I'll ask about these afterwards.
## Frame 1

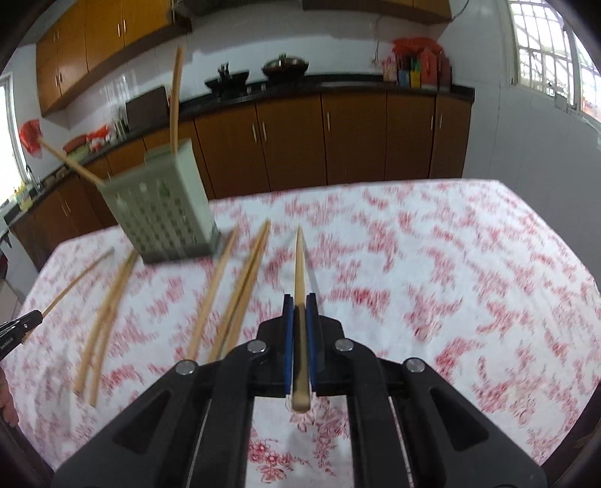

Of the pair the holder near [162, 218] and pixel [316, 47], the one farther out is pixel [316, 47].
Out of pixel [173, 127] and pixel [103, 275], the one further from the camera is pixel [103, 275].
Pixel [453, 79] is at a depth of 117.3 centimetres.
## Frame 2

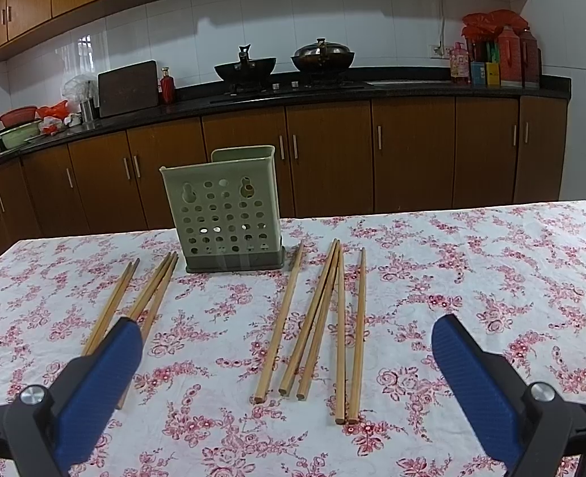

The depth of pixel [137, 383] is 27.5 centimetres.
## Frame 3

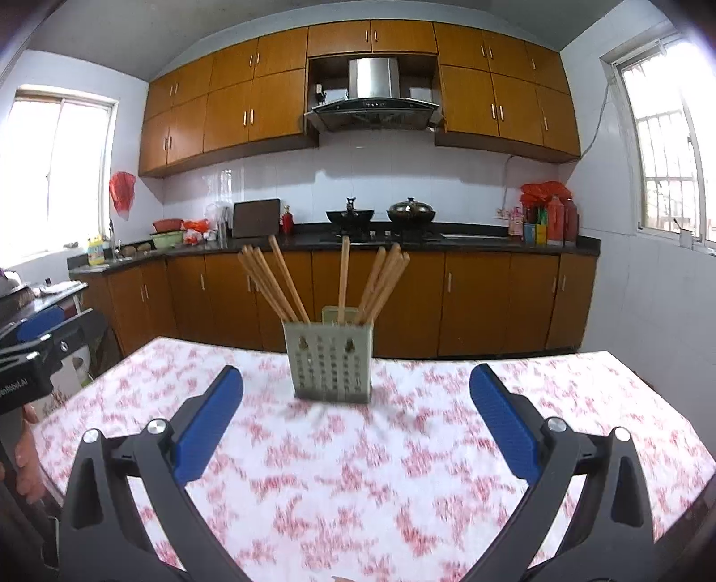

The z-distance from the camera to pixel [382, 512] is 22.4 centimetres.
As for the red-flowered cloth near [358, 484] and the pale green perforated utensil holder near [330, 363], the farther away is the pale green perforated utensil holder.
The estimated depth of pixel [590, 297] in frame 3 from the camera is 141.5 centimetres.
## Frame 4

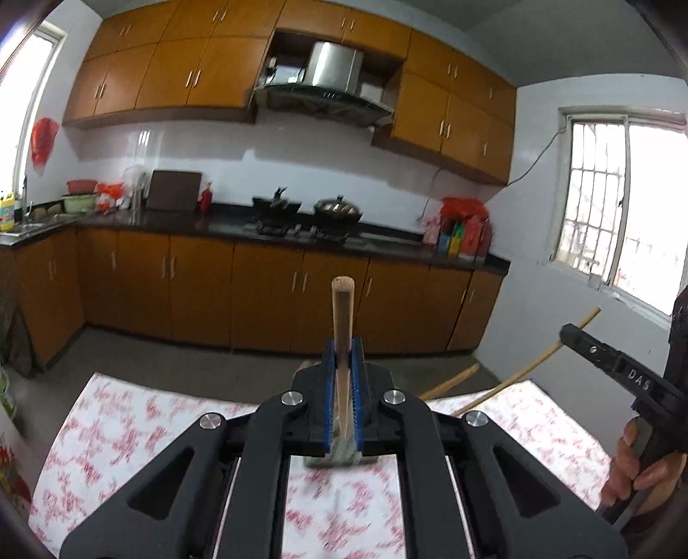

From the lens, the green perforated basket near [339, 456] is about 34.8 centimetres away.
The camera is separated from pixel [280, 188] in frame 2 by 160.3 centimetres.
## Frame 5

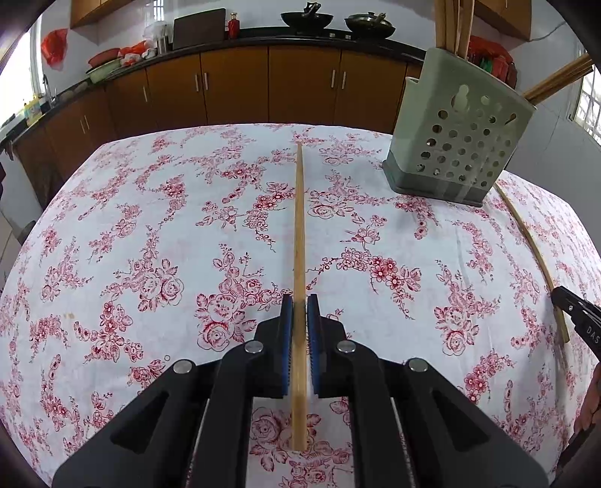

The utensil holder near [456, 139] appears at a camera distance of 15.4 centimetres.
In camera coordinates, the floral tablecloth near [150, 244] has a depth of 15.1 centimetres.
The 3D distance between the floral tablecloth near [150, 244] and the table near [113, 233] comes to 5.1 centimetres.
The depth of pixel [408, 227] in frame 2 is 51.0 centimetres.
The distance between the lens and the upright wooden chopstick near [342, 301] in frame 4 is 9.9 centimetres.
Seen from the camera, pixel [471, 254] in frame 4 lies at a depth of 191.6 centimetres.
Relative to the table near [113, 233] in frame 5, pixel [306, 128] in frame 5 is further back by 12.1 centimetres.
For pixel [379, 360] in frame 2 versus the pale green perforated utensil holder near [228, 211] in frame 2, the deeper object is the pale green perforated utensil holder near [228, 211] in frame 2.
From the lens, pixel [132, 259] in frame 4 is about 115.8 centimetres away.
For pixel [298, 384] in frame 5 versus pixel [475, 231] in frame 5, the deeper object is pixel [475, 231] in frame 5.
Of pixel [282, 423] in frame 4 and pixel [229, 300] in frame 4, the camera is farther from pixel [229, 300] in frame 4.
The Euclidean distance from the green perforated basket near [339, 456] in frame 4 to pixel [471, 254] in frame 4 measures 193.0 centimetres.
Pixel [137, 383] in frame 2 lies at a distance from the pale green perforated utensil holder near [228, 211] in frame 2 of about 21.8 centimetres.
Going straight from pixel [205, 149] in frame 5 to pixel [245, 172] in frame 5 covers 7.5 centimetres.
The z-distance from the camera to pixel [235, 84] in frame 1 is 118.2 centimetres.
